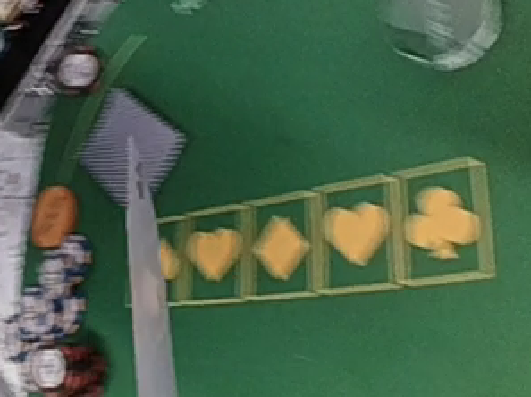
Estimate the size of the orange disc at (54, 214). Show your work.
Physical size ≈ 4.8 cm
Endpoints: (54, 186), (54, 247)
Size in pixels = 247 - 186 = 61 px
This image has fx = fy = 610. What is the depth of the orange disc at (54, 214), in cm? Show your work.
Depth = focal length · physical size / size in pixels = 610 · 4.8 / 61 = 48.0 cm
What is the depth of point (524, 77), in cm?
25.6
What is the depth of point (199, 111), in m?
0.392
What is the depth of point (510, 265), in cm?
24.0
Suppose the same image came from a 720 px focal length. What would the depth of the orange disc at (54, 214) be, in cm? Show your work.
Depth = focal length · physical size / size in pixels = 720 · 4.8 / 61 = 56.7 cm
